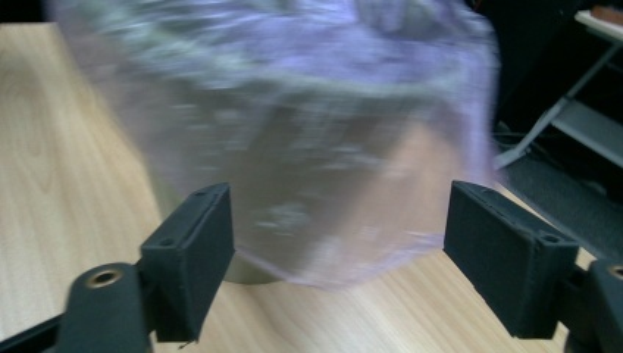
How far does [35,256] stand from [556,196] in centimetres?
199.5

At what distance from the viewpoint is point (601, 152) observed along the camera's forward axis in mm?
1529

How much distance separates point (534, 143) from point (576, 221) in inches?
20.35

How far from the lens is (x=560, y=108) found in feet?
5.098

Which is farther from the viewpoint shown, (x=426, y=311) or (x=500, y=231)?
(x=426, y=311)

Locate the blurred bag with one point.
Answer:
(294, 147)

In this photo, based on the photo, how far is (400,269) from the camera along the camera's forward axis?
1.000 ft

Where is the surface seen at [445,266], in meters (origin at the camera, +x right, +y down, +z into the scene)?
(0.136, 0.091, 0.320)

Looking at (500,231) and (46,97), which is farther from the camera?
(46,97)

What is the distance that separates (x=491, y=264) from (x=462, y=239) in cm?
1.4

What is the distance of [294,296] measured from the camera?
262 mm

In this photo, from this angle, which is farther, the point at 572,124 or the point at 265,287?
the point at 572,124

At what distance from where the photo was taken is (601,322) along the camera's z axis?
0.055 meters

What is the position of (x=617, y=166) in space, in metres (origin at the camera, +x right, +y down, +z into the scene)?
(1.598, -0.050, 1.653)

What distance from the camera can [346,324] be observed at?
25.6 cm

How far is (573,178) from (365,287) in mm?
2037

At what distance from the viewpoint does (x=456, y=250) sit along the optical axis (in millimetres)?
96

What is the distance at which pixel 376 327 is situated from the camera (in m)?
0.260
